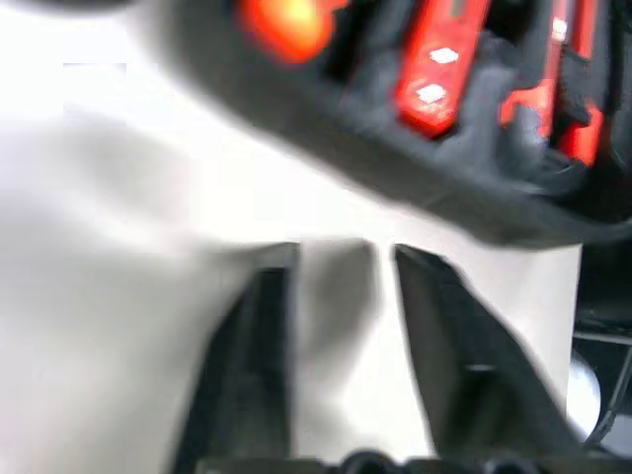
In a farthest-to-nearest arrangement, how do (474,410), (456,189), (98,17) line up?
(456,189) > (98,17) > (474,410)

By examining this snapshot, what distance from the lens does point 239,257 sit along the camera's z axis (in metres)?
0.093

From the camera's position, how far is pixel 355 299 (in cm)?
10.3

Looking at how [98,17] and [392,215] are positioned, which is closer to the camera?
[98,17]

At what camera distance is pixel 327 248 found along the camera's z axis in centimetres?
10.3

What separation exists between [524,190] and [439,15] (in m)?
0.056

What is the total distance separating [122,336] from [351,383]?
2.11 inches

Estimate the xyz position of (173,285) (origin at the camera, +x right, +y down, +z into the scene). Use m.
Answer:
(-0.031, 0.010, 0.085)

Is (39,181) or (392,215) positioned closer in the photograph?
(39,181)

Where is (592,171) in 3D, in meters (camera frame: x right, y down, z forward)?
(0.090, -0.022, 0.125)

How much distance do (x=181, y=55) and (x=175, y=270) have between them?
51 mm

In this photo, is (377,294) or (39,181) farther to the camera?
(377,294)

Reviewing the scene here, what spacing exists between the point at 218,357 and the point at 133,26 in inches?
3.07

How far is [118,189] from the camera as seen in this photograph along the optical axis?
84mm

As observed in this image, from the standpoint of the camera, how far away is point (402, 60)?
0.341 feet

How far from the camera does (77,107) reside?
84 mm

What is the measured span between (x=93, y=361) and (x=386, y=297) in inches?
2.78

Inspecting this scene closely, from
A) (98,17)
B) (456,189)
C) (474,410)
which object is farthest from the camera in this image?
(456,189)

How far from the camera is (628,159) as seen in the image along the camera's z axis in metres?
0.125

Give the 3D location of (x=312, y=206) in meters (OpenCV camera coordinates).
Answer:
(-0.001, -0.008, 0.103)

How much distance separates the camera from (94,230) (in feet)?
0.267

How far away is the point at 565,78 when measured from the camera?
4.98 inches

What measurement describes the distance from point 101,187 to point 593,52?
0.161 meters
